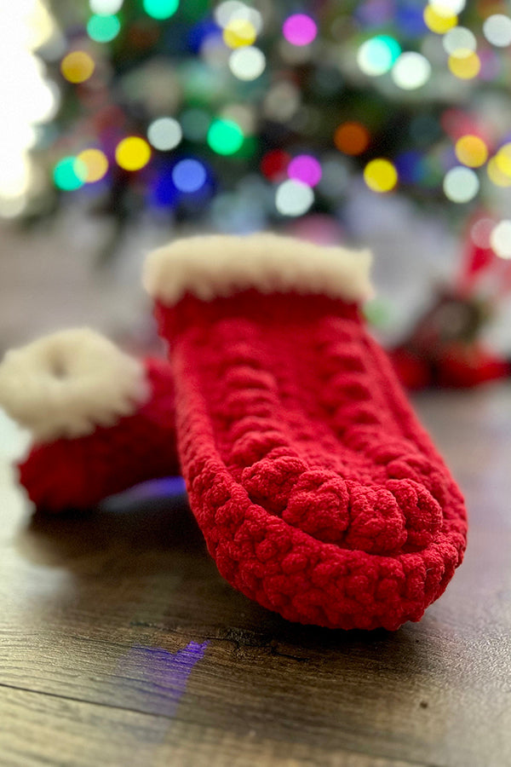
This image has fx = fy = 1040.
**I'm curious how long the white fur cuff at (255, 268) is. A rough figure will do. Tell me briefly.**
Around 11 centimeters long.

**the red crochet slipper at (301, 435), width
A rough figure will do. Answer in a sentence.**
It's about 10 centimeters across.

